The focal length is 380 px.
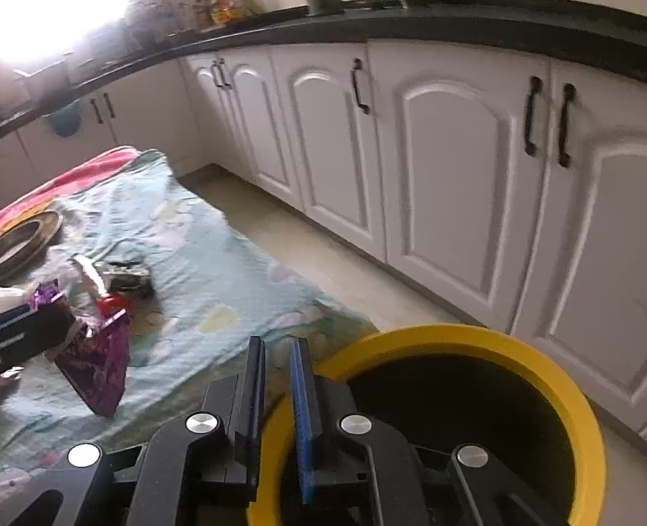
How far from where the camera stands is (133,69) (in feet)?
4.594

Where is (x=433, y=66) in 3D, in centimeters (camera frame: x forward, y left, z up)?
(59.1, -20.4, 34.5)

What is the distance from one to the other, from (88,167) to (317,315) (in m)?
0.692

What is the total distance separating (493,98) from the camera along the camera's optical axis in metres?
0.531

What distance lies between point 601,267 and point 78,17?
2.463m

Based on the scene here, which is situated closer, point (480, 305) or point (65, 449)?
point (65, 449)

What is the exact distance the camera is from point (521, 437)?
0.294 metres

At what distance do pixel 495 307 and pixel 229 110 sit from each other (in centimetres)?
119.2

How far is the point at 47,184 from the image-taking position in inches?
28.28

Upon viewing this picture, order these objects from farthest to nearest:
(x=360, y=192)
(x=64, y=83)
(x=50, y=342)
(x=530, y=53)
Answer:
(x=64, y=83) > (x=360, y=192) > (x=530, y=53) > (x=50, y=342)

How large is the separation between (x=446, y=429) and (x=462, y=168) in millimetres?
480

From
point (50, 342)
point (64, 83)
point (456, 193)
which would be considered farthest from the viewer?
point (64, 83)

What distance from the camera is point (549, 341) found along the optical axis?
666mm

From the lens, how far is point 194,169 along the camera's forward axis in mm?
1791

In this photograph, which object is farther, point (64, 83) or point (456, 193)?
point (64, 83)

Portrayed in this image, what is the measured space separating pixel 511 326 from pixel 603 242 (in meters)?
0.319

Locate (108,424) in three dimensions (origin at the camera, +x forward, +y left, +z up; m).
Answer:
(0.228, 0.155, -0.122)

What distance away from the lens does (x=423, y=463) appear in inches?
2.89

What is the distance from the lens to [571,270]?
21.91 inches

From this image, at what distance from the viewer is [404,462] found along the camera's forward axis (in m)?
0.068

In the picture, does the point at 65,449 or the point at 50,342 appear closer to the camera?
the point at 50,342

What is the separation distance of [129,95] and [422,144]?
139.2 centimetres

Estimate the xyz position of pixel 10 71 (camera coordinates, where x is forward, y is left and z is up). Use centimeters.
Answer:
(132.1, 165.9, 105.1)
